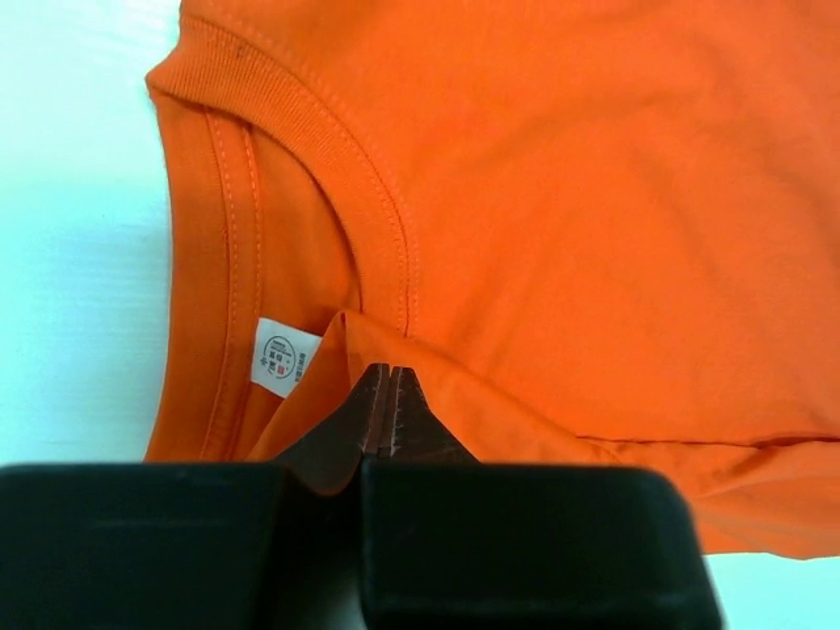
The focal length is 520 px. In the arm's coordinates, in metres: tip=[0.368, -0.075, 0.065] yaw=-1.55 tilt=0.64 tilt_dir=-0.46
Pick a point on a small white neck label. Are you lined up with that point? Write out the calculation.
Small white neck label: pixel (281, 357)
Where the gripper would land if lowered vertically: (363, 337)
Offset right in the image ≈ -0.027 m
Offset up in the image ≈ -0.009 m
Image right, in the arm's axes = (cos(yaw), sin(yaw)) = (cos(-1.55), sin(-1.55)) = (0.021, -1.000)
Image up, in the arm's axes = (-sin(yaw), cos(yaw)) = (1.000, 0.021)
Move = offset right · image right + offset up · image up = -0.027 · (0.021, -1.000) + (-0.009) · (1.000, 0.021) = (-0.010, 0.027) m
Goal = tip + move = (0.368, -0.075) + (-0.010, 0.027) = (0.358, -0.048) m
Distance to move = √((-0.010)² + 0.027²) = 0.029 m
Lined up (within 0.02 m)? 0.029 ≥ 0.02, so no
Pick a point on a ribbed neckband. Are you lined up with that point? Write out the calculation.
Ribbed neckband: pixel (328, 158)
Where the gripper would land if lowered vertically: (363, 337)
Offset right in the image ≈ -0.008 m
Offset up in the image ≈ 0.059 m
Image right, in the arm's axes = (cos(yaw), sin(yaw)) = (cos(-1.55), sin(-1.55)) = (0.021, -1.000)
Image up, in the arm's axes = (-sin(yaw), cos(yaw)) = (1.000, 0.021)
Move = offset right · image right + offset up · image up = -0.008 · (0.021, -1.000) + 0.059 · (1.000, 0.021) = (0.059, 0.009) m
Goal = tip + move = (0.368, -0.075) + (0.059, 0.009) = (0.427, -0.066) m
Distance to move = √(0.059² + 0.009²) = 0.060 m
Lined up (within 0.02 m)? 0.060 ≥ 0.02, so no
